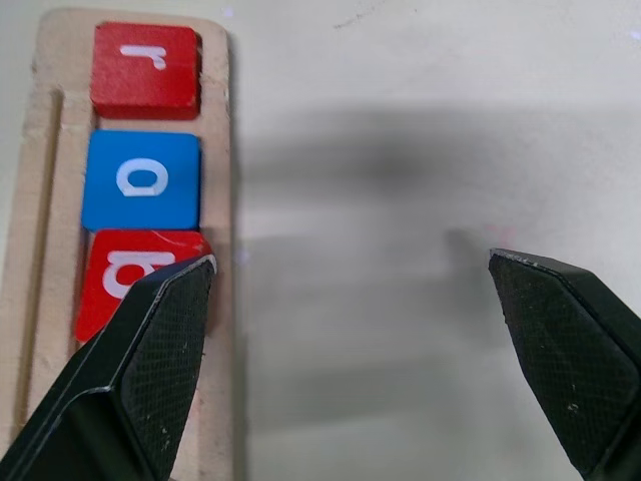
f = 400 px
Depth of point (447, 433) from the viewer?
Estimated at 4.3 in.
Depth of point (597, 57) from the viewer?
Estimated at 6.4 in.
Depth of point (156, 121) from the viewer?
Estimated at 4.7 in.
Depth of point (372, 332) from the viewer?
Estimated at 4.7 in.
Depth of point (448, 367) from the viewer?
Estimated at 4.5 in.
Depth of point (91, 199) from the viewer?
Estimated at 4.2 in.
